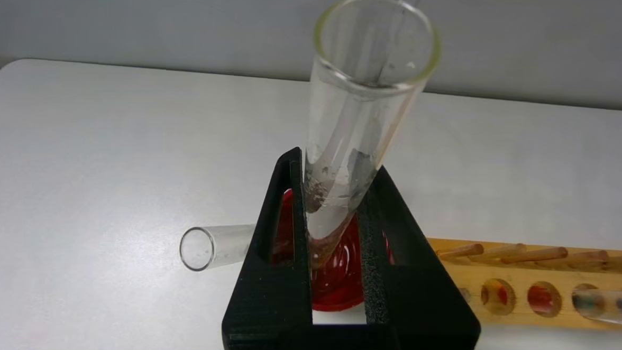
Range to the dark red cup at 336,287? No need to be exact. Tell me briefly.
I'd say 23 centimeters.

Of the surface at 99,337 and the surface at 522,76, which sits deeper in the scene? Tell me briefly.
The surface at 522,76, by depth.

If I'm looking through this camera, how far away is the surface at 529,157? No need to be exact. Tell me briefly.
It's 35 centimeters away.

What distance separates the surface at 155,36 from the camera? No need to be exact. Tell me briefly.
Roughly 31 centimeters from the viewpoint.

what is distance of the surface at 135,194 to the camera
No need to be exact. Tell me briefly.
About 31 centimeters.

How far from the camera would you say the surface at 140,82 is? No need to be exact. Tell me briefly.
I'd say 34 centimeters.

